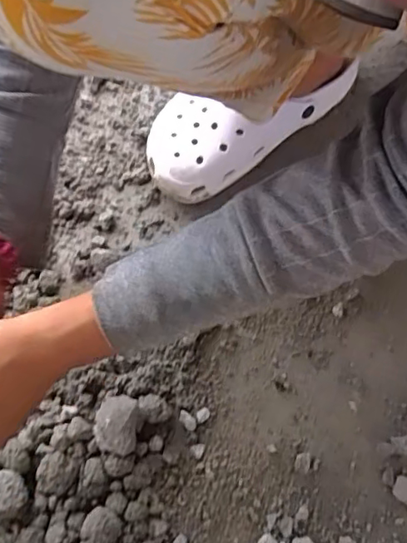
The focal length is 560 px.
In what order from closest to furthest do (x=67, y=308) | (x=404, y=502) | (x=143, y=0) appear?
(x=143, y=0), (x=67, y=308), (x=404, y=502)

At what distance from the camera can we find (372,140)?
28.5cm

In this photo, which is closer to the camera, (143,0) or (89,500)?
(143,0)

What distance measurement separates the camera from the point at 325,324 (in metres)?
0.502

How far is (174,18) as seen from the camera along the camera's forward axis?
0.756 ft

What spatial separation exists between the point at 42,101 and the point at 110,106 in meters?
0.246

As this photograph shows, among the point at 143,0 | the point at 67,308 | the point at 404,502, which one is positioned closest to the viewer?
the point at 143,0

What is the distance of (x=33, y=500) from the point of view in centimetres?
45.8

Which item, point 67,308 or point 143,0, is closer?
point 143,0

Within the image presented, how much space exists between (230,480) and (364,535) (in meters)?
0.115

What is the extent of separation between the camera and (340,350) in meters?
0.493

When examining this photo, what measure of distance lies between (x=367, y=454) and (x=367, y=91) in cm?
37.4

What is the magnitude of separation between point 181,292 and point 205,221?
0.154 feet

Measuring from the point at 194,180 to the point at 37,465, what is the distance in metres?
0.283

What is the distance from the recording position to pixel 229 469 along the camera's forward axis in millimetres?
471

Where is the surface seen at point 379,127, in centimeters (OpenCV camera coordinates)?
(9.4, -7.6, 28.9)

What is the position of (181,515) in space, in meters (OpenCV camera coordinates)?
(-0.018, 0.202, 0.461)

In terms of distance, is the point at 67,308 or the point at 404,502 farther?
the point at 404,502

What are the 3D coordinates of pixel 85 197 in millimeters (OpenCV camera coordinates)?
(-117, -74, 566)

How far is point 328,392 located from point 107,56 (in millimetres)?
345

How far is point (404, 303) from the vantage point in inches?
19.66

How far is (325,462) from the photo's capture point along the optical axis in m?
0.465

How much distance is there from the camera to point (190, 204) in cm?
55.3
